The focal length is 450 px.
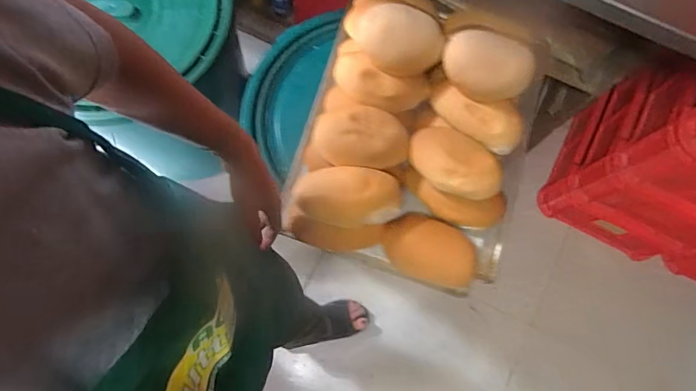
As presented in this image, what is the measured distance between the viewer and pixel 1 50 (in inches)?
8.46

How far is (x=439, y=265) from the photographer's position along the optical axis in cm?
66.7

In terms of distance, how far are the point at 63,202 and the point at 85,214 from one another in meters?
0.014

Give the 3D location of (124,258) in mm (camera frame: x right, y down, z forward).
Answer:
(-124, 35, 247)

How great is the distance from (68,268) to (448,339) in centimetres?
109.2

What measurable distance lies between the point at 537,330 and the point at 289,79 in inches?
36.11

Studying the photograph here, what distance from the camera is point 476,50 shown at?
604mm

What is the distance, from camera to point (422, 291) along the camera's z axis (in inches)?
47.37

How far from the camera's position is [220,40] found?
0.801 meters

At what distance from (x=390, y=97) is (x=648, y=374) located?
1.055m

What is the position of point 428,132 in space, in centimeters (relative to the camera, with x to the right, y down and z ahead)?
(12.0, -9.3, 66.2)

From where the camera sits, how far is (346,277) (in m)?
1.215

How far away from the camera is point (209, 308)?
274 millimetres

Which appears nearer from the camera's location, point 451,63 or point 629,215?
point 451,63

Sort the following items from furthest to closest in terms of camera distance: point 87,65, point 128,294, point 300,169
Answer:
point 300,169, point 87,65, point 128,294

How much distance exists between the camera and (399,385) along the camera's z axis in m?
1.145

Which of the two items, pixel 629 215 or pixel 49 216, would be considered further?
pixel 629 215

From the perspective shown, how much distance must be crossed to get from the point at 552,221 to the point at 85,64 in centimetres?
123.4

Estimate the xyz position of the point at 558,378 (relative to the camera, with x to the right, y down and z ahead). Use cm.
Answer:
(53.7, 46.6, 113.8)

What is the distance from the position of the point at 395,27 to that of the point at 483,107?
0.170 metres

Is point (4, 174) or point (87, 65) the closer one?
point (4, 174)

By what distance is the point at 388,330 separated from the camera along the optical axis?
46.58 inches

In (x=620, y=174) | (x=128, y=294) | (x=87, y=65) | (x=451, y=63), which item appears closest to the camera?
(x=128, y=294)
